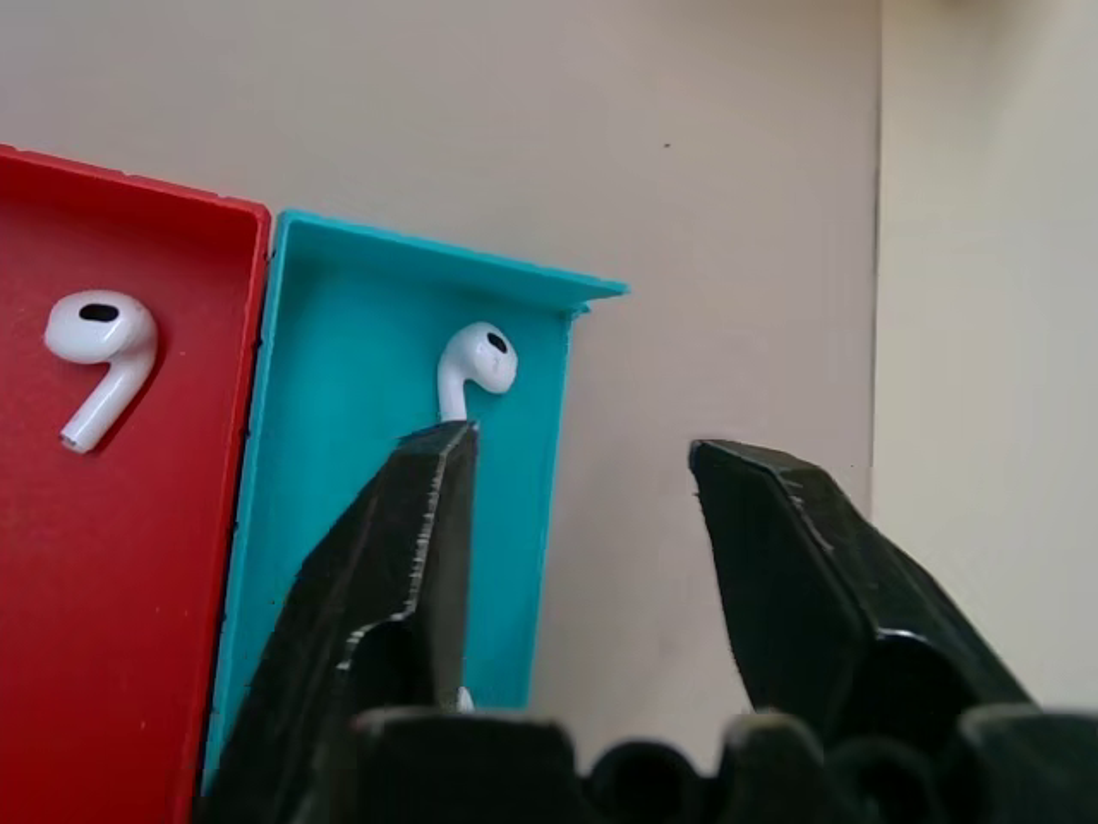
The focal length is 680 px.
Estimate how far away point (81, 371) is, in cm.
12.7
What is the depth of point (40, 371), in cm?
12.4
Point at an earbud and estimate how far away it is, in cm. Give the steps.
Position in the image: (476, 364)
Edges: (438, 391), (510, 343)
Size in pixels = sqrt((510 - 438)^2 + (391 - 343)^2) = 87 px
Actual size: about 2.0 cm
Depth = focal length * actual size / size in pixels = 680 * 2.0 / 87 = 15.6 cm
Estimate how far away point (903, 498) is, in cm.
22.2
